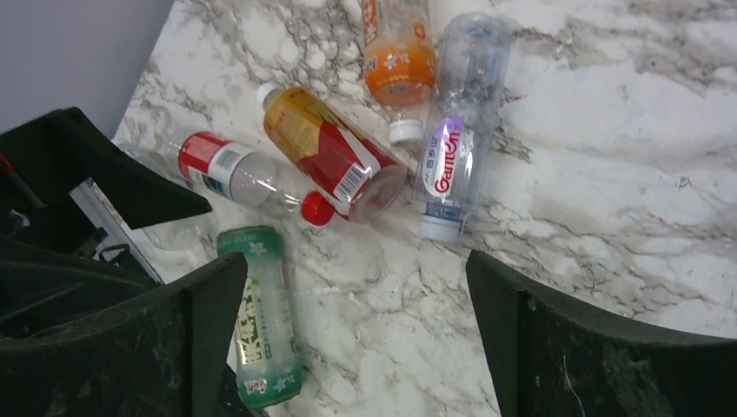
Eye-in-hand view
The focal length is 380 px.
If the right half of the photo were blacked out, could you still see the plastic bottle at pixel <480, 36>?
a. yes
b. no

b

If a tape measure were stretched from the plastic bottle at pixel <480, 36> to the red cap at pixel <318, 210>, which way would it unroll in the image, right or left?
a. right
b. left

b

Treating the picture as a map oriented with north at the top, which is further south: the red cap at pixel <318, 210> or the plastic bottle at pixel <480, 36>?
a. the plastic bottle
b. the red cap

b

